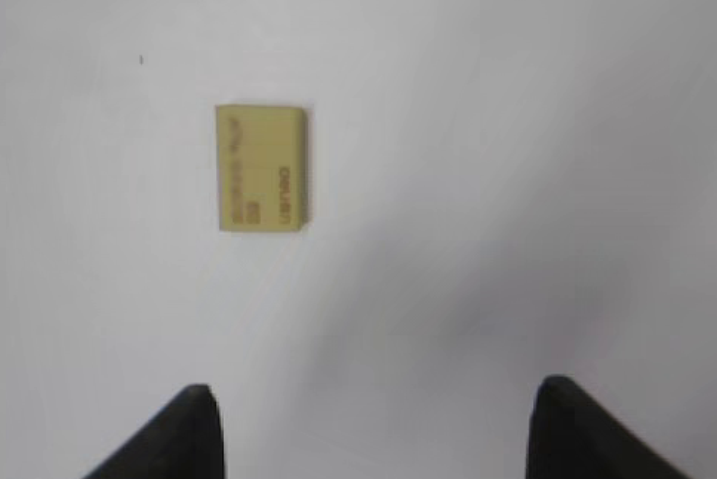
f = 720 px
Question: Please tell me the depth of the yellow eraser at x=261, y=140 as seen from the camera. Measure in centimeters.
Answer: 18.3 cm

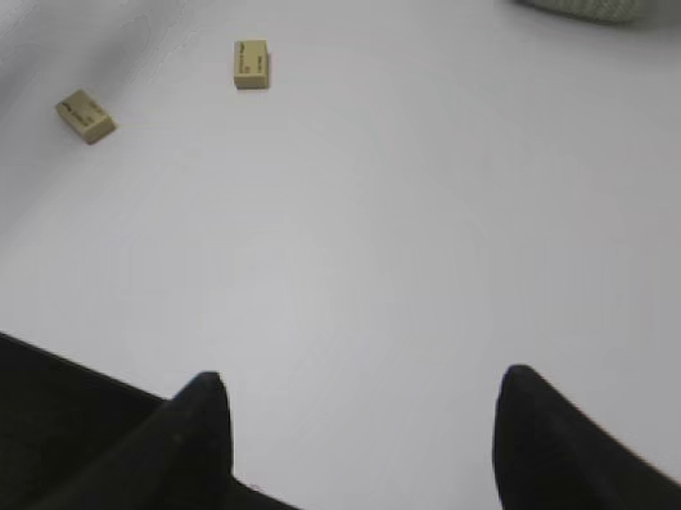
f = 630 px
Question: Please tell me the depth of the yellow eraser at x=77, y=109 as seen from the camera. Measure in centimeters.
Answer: 40.3 cm

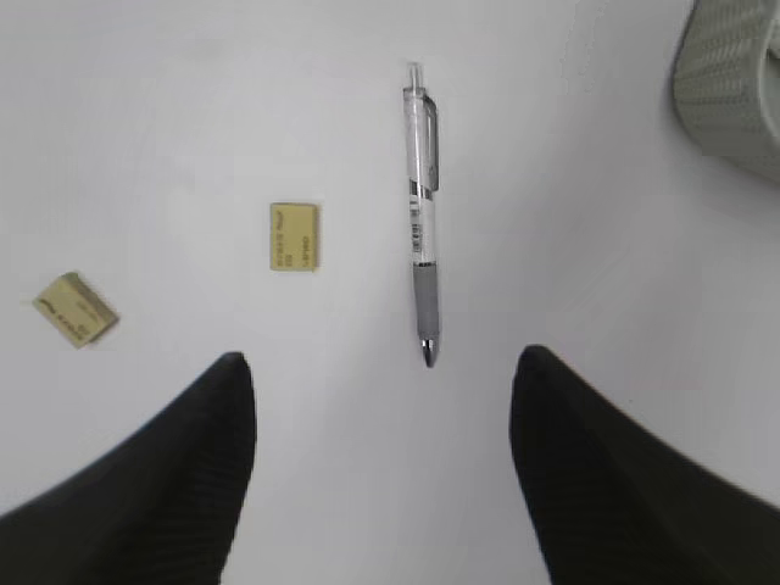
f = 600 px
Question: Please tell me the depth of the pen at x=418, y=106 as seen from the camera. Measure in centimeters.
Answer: 27.7 cm

